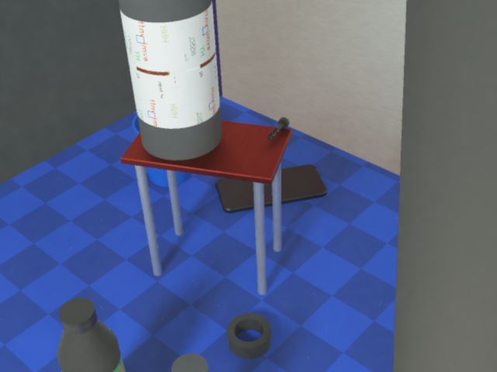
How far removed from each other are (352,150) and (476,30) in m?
2.401

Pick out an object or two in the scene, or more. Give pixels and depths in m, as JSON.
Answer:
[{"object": "bolt", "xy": [282, 125], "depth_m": 0.749}, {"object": "phone", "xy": [292, 189], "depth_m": 0.944}]

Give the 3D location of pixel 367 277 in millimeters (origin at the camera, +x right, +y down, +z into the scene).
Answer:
(143, 109, 819)

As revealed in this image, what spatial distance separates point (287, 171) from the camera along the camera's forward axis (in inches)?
38.43

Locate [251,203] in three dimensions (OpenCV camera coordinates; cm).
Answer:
(0.4, 2.4, 92.3)

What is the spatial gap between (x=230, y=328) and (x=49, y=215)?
1.106ft

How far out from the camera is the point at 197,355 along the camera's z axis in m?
0.570

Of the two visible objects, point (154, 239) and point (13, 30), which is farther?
point (13, 30)

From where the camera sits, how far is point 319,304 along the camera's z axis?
788 millimetres

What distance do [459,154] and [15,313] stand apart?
692 millimetres

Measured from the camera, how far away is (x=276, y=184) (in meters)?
0.793

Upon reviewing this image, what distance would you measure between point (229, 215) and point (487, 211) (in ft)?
2.323

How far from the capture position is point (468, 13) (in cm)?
18.4

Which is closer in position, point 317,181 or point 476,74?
point 476,74

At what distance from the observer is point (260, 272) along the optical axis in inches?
30.72

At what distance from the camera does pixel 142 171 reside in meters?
0.736

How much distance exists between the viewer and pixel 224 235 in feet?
2.908

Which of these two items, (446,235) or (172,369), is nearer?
(446,235)
